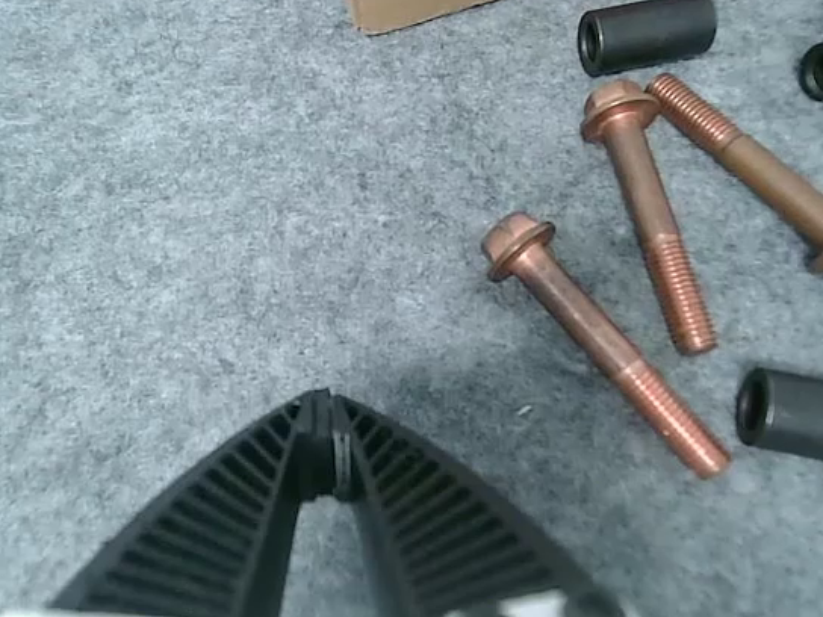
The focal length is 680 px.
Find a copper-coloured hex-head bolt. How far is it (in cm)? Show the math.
Position in the image: (515, 247)
Endpoints: (495, 226), (701, 423)
Span in the image = √((701 - 495)² + (423 - 226)²) = 285 px
True span ≈ 6.6 cm
Depth = focal length × true span / span in the image = 680 × 6.6 / 285 = 15.7 cm
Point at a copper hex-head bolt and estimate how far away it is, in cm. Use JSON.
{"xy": [820, 221], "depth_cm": 16.8}
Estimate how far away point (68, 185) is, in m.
0.202
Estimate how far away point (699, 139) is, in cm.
18.8
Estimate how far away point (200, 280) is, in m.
0.186
